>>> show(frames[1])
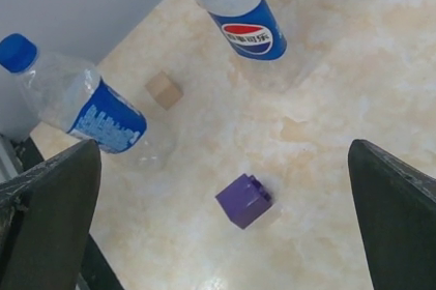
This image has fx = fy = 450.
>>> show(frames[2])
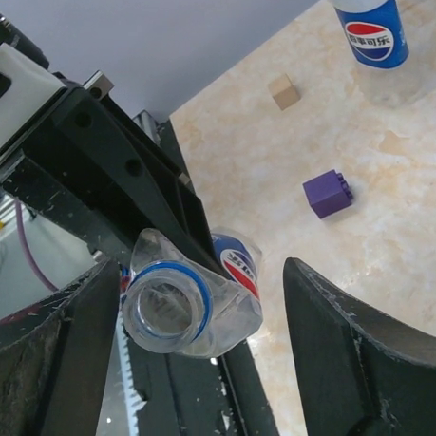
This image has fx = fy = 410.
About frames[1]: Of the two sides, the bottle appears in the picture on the left.
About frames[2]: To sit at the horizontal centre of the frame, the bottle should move left.
